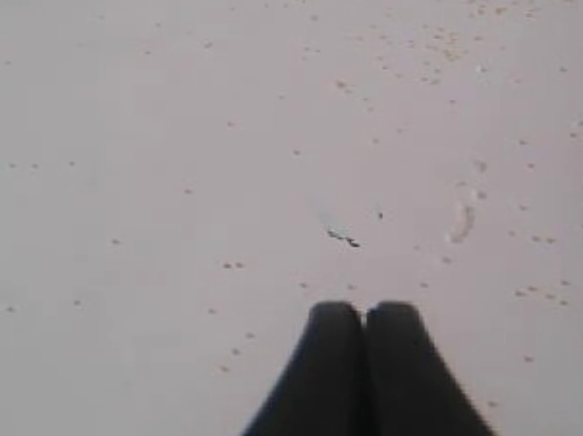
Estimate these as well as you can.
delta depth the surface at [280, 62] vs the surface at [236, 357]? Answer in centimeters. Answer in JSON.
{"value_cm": 11.2}
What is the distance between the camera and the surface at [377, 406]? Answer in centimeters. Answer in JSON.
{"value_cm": 9.2}
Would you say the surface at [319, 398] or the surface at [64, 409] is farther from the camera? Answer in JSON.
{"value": "surface at [64, 409]"}
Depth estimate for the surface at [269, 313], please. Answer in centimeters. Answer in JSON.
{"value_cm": 32.4}
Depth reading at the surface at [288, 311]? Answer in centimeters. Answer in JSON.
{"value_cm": 32.3}
